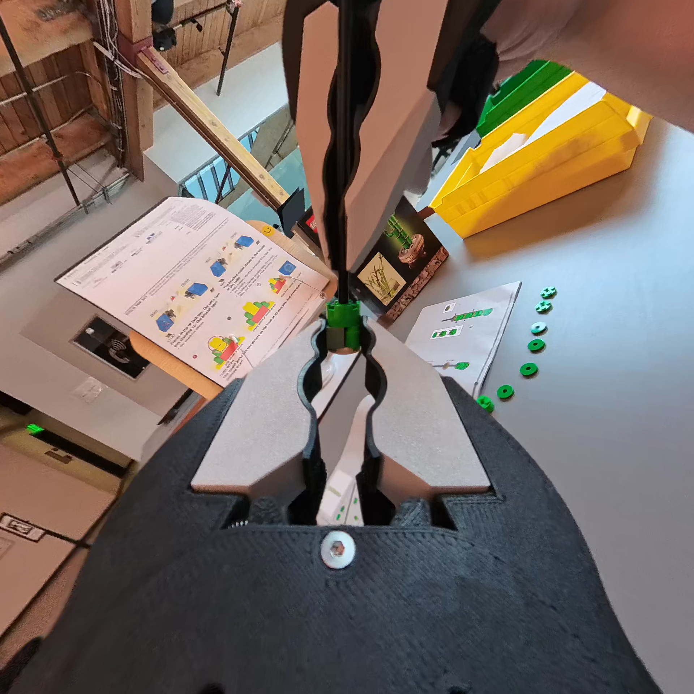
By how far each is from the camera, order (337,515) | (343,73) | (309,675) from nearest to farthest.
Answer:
(309,675) < (343,73) < (337,515)

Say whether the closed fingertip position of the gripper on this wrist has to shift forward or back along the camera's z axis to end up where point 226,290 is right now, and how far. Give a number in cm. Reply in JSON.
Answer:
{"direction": "forward", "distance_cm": 37.6}

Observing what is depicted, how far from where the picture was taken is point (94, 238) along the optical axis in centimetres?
367.9

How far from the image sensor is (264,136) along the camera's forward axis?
4675 mm

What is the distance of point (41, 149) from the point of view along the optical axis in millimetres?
3091

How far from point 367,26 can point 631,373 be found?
0.942 feet

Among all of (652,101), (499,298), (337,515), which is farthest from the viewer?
(499,298)

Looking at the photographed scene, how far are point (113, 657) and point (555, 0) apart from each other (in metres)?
0.244

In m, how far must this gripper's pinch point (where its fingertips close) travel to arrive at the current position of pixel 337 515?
0.297

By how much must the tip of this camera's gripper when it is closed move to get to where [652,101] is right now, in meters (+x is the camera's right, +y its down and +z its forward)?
(0.162, -0.115, 0.000)

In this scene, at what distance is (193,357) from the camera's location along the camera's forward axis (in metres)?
0.482

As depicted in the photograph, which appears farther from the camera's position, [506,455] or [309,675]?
[506,455]

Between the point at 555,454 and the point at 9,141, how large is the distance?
486.1cm

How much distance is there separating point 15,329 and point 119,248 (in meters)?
4.267

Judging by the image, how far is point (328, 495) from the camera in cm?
38.8

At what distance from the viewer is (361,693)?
3.7 centimetres

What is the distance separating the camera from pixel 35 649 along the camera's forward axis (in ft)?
5.795

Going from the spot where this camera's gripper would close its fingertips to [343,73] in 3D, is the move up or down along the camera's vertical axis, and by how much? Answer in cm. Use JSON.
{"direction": "up", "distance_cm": 8.4}

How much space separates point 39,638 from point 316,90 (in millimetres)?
3277

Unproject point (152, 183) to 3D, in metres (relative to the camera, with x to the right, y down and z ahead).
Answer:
(-2.704, -2.276, 4.052)

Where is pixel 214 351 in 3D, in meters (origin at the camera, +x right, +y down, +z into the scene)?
(-0.224, 0.008, 0.493)

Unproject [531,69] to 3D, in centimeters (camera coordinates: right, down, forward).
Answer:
(43.5, -65.6, 68.8)

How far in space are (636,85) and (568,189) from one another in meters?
0.363

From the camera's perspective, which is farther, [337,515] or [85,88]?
[85,88]

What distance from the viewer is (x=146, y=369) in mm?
3777

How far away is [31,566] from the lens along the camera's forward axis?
16.216ft

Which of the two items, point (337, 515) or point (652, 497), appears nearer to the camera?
point (652, 497)
